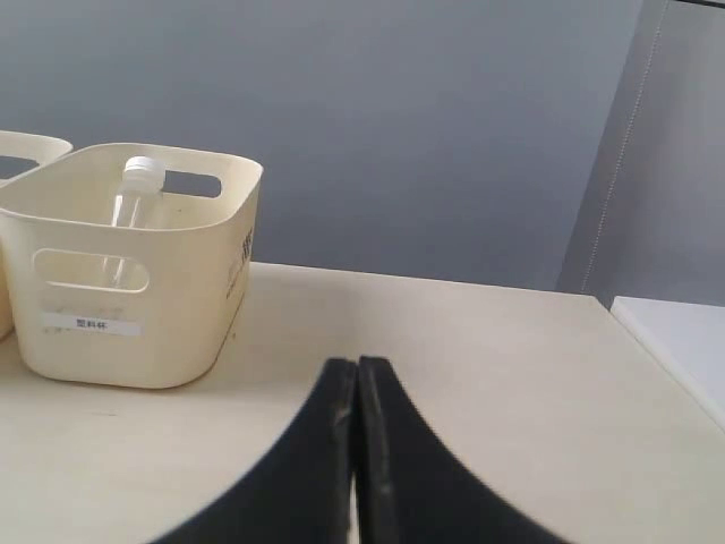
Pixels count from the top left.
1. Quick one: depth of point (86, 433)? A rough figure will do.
40 cm
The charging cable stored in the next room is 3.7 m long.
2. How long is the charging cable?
3.7 m
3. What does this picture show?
A dark gripper points toward a pale tabletop where a cream plastic basket holds a clear bottle with a white cap, with part of another basket at the left edge.
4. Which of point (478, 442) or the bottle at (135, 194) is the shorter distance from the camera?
point (478, 442)
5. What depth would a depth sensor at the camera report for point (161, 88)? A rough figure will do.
88 cm
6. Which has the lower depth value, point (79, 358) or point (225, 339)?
point (79, 358)
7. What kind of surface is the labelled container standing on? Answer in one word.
Table
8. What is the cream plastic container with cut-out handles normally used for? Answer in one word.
Storage
